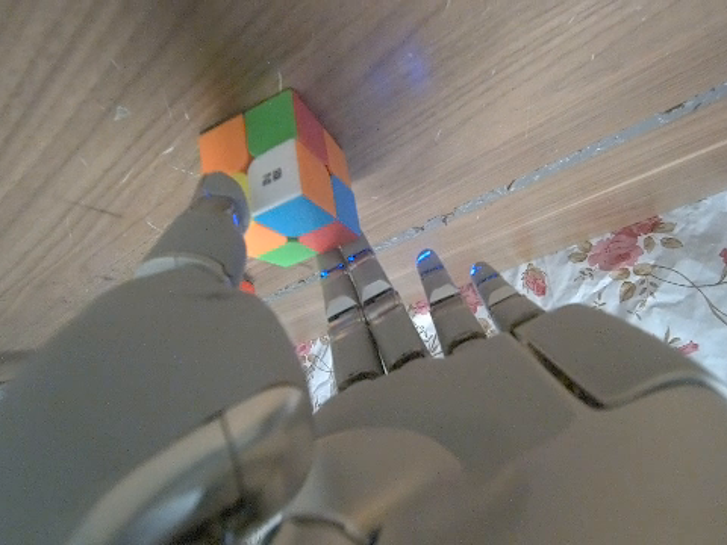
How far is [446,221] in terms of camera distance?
292 mm

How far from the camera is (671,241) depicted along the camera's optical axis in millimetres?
382

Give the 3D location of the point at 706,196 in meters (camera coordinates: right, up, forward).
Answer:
(0.424, 0.087, 0.371)

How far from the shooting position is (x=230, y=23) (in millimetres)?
123

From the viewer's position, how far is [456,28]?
134mm

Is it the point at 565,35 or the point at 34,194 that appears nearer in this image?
the point at 565,35

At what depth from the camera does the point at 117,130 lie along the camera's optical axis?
157 millimetres

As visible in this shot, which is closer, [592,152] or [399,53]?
[399,53]

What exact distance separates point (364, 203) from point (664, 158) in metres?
0.262

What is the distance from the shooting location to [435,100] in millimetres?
167

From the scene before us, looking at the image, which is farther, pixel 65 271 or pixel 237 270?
pixel 65 271

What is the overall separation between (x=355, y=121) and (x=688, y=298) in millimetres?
436

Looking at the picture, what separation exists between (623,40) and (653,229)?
1.179 feet

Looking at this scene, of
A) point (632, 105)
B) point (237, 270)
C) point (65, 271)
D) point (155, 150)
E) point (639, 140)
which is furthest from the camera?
point (65, 271)

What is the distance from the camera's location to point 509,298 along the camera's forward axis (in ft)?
0.389

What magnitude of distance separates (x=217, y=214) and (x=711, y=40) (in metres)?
0.247

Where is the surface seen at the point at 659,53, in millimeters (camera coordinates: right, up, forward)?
(153, 104, 160)

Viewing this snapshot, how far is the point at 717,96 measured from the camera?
0.650 feet

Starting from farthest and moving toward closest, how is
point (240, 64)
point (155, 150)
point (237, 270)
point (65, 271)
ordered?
point (65, 271)
point (155, 150)
point (240, 64)
point (237, 270)

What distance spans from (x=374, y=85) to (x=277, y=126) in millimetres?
47

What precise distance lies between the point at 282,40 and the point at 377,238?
7.36 inches

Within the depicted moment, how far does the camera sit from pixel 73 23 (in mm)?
117

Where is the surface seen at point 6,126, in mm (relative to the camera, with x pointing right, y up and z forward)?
(-133, 51, 148)
